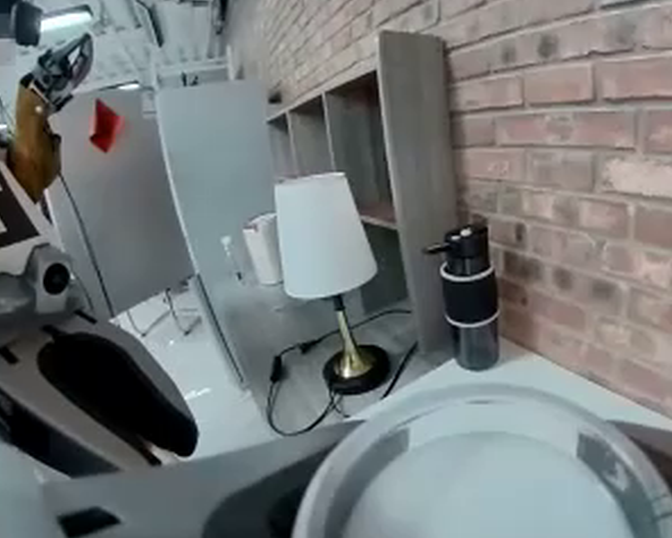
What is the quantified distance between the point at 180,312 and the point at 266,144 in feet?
6.35

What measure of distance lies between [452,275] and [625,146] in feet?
1.04

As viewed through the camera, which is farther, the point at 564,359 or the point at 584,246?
the point at 564,359

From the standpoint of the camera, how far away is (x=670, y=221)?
0.26 m

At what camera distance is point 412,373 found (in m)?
0.65

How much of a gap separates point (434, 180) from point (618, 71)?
1.197 ft

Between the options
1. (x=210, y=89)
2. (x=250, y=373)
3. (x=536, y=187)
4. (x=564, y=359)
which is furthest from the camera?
(x=210, y=89)

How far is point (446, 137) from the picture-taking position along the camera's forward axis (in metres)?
0.58

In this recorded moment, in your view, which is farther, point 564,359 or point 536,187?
point 564,359

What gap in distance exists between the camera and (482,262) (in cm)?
49.4

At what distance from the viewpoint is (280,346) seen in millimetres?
865

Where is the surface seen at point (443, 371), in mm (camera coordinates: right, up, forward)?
(185, -189, 594)

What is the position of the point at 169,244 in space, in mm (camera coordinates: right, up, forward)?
(-772, 108, 1667)

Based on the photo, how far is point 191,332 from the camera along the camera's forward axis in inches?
113.61

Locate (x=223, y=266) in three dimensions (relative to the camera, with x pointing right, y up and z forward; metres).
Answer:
(-0.542, 0.010, 1.768)

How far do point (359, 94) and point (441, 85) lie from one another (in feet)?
0.85

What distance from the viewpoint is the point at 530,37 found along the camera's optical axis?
36.7 cm

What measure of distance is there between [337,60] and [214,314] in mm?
1315

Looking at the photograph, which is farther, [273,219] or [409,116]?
[273,219]

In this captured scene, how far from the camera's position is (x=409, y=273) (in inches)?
24.78

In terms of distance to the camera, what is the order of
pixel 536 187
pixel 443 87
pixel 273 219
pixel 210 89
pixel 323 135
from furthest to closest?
pixel 210 89, pixel 273 219, pixel 323 135, pixel 443 87, pixel 536 187

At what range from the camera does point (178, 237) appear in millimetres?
1676

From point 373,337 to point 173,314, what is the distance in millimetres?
2582
